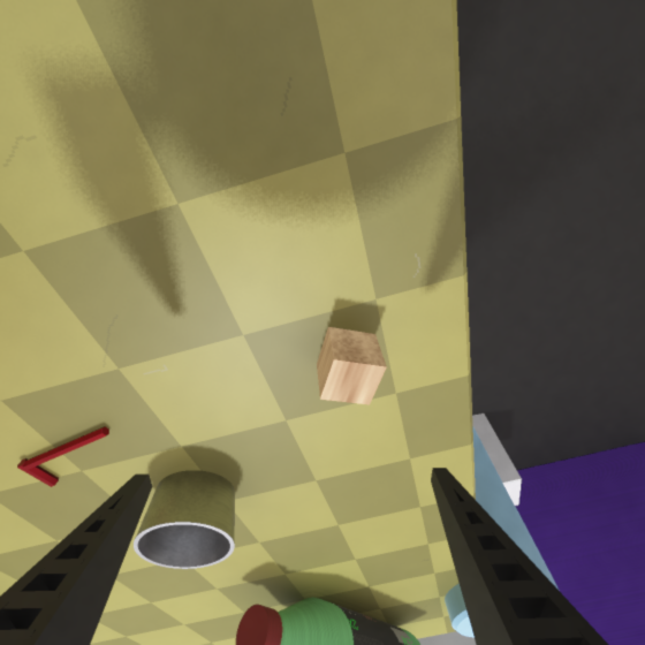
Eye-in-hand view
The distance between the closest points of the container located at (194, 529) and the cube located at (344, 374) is 8.4 cm.
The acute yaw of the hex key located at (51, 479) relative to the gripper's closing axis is 25°.
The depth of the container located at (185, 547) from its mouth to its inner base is 2.0 cm.
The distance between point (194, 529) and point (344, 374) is 13.7 cm.
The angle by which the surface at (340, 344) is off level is 90°.
